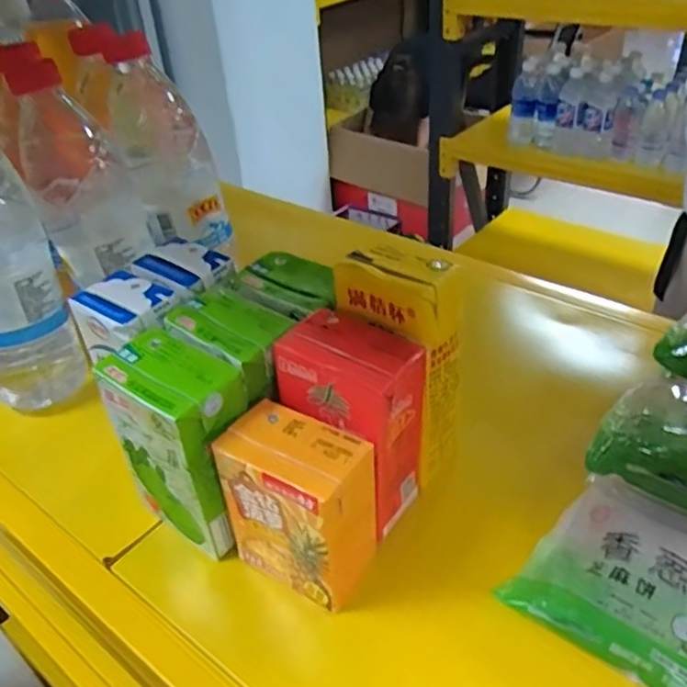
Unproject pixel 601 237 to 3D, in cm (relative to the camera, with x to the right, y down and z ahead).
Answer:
(87.0, -35.8, 221.5)

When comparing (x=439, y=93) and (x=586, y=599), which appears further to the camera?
(x=439, y=93)

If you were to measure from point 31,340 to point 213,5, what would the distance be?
241.3 cm

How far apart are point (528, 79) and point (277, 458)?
5.588ft

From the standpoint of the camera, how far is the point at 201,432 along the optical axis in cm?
30.4

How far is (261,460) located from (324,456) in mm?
29

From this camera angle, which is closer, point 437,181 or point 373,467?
point 373,467

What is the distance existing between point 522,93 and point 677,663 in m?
1.725

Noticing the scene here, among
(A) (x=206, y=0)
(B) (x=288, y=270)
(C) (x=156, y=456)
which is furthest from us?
(A) (x=206, y=0)

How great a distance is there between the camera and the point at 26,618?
1.081 metres

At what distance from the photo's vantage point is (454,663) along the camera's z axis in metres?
0.637

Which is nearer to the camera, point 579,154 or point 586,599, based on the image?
point 586,599

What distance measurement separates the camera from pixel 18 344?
1.409 ft

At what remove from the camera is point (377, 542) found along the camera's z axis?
341 millimetres

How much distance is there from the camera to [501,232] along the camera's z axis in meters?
2.226

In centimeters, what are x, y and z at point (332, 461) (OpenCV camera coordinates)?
(-0.5, 5.2, 28.9)

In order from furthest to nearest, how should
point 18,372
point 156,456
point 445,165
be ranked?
point 445,165 > point 18,372 > point 156,456

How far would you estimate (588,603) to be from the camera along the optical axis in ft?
0.955

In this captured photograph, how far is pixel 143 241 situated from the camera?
0.464m

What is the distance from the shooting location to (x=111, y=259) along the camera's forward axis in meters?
0.446

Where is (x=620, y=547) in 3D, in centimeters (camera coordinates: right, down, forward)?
(12.9, 9.5, 30.5)

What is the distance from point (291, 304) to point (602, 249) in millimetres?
2095

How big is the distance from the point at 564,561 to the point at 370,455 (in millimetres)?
110
